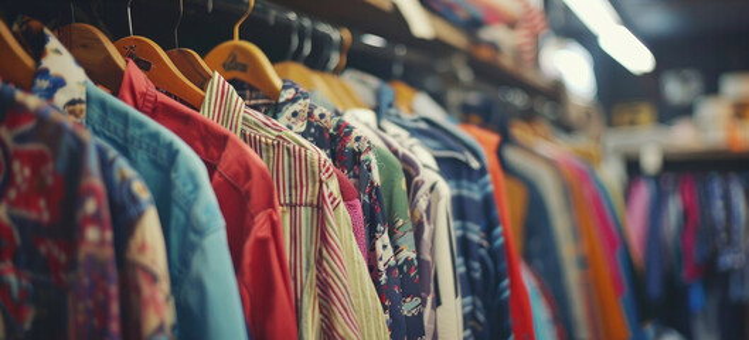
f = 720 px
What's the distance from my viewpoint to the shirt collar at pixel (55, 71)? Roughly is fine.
99cm.

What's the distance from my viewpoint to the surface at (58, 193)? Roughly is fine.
89cm.

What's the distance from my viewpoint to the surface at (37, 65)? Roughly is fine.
100cm.

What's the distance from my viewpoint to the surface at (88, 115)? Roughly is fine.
102cm.

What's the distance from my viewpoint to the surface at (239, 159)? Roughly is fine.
105cm.

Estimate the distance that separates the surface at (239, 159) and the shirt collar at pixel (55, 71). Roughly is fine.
28cm.

